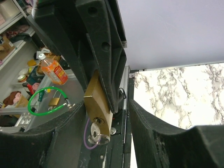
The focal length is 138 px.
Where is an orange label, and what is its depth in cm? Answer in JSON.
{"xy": [52, 71], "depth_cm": 73.7}
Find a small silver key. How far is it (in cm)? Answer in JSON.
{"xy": [95, 133], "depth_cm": 14.7}
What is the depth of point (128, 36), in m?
0.641
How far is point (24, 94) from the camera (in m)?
1.821
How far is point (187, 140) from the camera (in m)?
0.035
